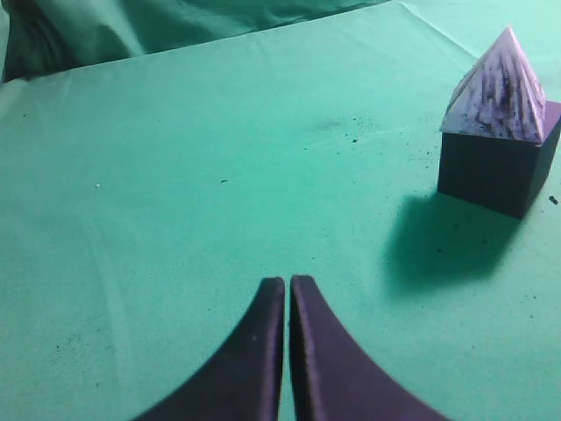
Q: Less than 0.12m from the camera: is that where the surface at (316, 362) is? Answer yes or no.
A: Yes
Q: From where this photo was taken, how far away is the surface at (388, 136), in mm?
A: That's 411mm.
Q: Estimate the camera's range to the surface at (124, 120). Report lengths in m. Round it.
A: Roughly 0.52m from the viewpoint.
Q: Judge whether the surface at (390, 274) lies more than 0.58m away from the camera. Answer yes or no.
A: No
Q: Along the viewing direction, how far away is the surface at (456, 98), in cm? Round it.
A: The depth is 30cm.
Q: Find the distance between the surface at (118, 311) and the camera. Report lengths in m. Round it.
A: 0.30m from the camera.
